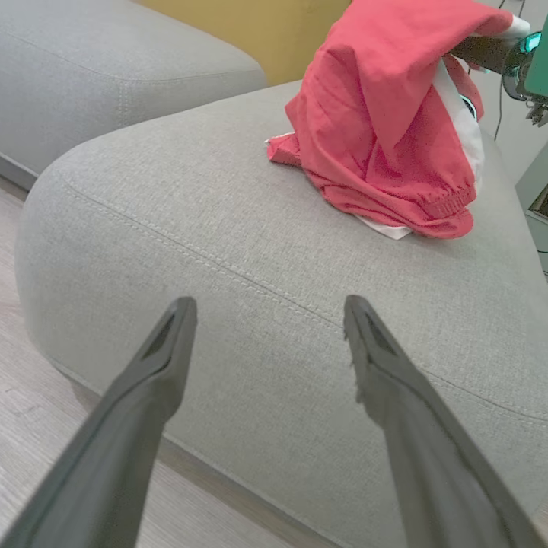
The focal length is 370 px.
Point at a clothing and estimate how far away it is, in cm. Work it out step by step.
Pixel: (382, 143)
Edge pixels: (304, 76), (477, 126)
Apparent span = √((477 − 304)² + (126 − 76)²) = 180 px
Real span ≈ 16.3 cm
Distance from the camera = focal length × real span / apparent span = 370 × 16.3 / 180 = 33.5 cm
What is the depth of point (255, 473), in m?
0.355
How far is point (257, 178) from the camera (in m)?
0.381
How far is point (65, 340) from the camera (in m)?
0.383
